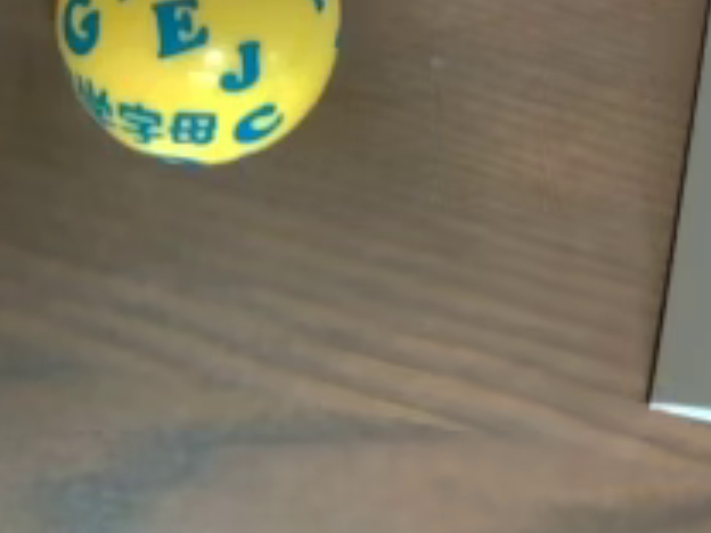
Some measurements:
real distance point 411,456 to point 671,442: 8.1 centimeters
point 671,442 camera range: 33.6 centimeters
extra depth of point 305,350 over point 254,138: 5.1 centimeters
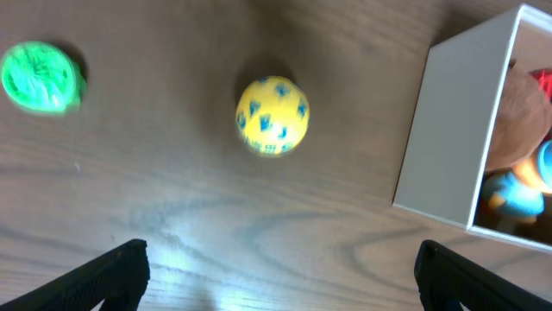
real distance point 411,79 to point 78,230: 37.6 centimeters
point 78,230 camera range: 25.3 centimeters
extra depth of point 396,247 over point 210,218: 4.3 centimeters
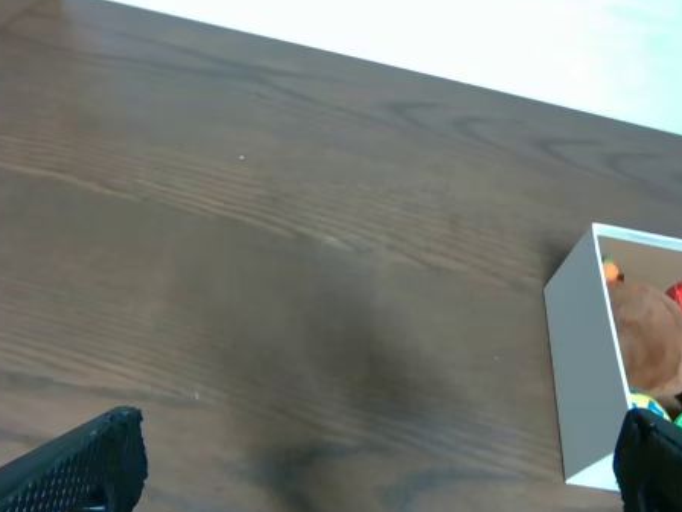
real distance point 493,189 to point 554,34: 23.2 centimeters
point 219,95 camera range: 62.3 centimeters
extra depth of point 493,189 over point 487,383: 14.8 centimeters
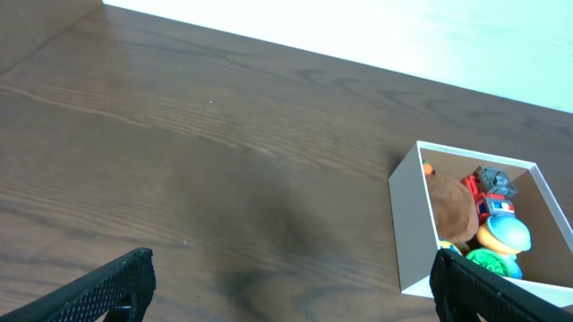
real distance point 379,122 to point 380,107: 4.4 centimeters
point 397,123 camera range: 59.1 centimeters
extra depth of point 379,122 over point 219,175: 13.2 centimeters
